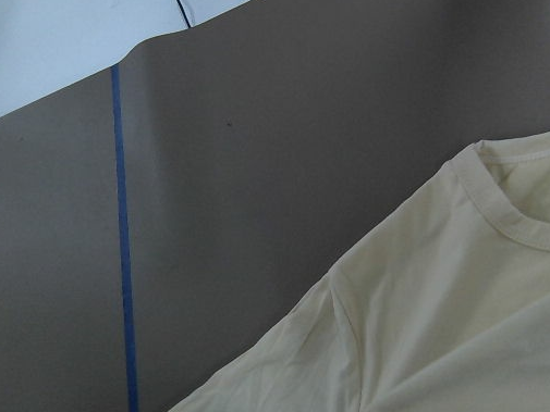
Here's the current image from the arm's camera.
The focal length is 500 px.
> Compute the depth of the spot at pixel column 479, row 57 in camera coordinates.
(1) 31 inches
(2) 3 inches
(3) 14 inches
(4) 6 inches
3
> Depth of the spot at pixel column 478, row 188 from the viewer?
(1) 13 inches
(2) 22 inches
1
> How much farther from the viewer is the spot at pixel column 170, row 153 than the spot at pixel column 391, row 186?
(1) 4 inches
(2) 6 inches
1
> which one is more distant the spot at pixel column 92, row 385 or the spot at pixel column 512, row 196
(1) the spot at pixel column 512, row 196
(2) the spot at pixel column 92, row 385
2
